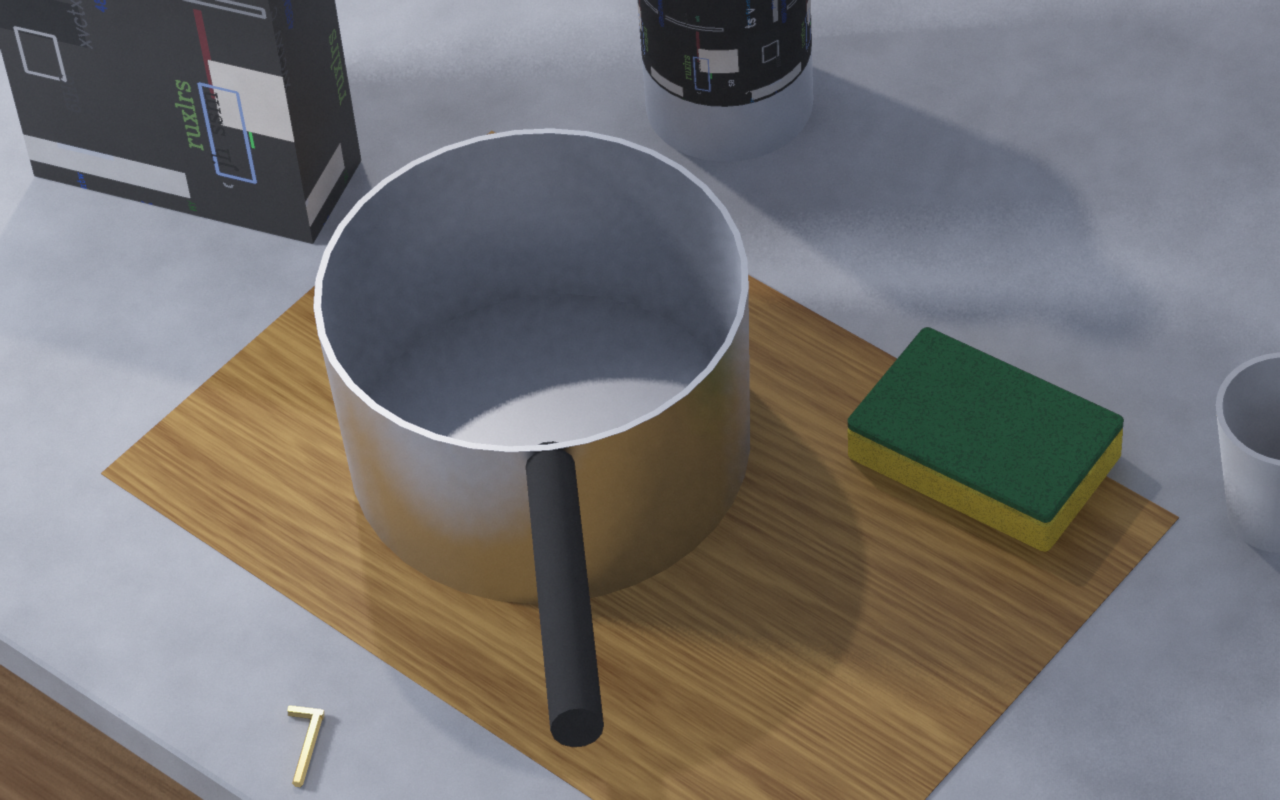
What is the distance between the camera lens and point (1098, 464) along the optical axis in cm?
168.0

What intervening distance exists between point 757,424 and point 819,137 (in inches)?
7.75

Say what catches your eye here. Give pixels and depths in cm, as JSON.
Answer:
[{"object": "sponge", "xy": [985, 438], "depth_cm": 168.3}]

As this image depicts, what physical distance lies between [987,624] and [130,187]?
1.684ft

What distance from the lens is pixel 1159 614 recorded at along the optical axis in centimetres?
164.8

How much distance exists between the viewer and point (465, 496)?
5.297ft

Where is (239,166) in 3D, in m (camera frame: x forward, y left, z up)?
(1.802, 0.201, 0.117)

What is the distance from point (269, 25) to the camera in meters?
1.713

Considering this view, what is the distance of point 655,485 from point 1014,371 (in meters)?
0.197

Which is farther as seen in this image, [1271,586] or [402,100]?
[402,100]

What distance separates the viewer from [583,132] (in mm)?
1707

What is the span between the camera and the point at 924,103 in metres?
1.870

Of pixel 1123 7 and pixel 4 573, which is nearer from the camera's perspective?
pixel 4 573

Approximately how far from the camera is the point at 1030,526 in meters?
1.663

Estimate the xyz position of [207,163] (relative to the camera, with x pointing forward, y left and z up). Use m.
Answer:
(1.810, 0.218, 0.119)

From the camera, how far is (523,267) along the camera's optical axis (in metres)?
1.775

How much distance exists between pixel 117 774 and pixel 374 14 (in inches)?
37.22
